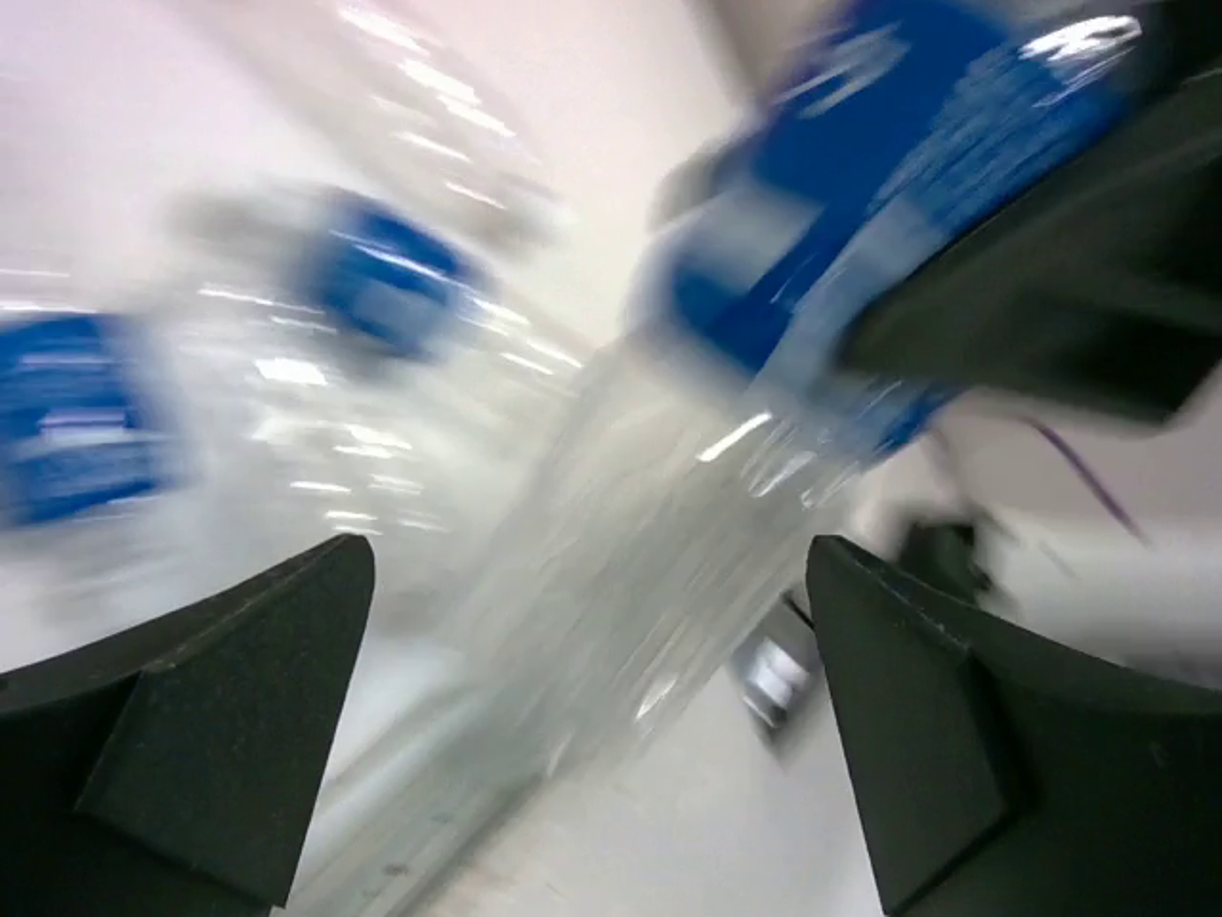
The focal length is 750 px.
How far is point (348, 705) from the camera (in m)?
0.36
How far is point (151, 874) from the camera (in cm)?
8.1
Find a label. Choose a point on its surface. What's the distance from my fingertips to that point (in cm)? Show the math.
Where the fingertips would meet: at (586, 551), depth ≈ 14.9 cm
Label: at (83, 444), depth ≈ 25.8 cm
Ahead = object depth - fingertip depth = 25.8 - 14.9 = 10.9 cm
Right of the fingertips ≈ -18.1 cm
Down from the fingertips ≈ -2.5 cm
Total distance = √(ahead² + right² + down²) = √(10.9² + (-18.1)² + (-2.5)²) = 21.3 cm
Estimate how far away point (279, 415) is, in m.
0.36
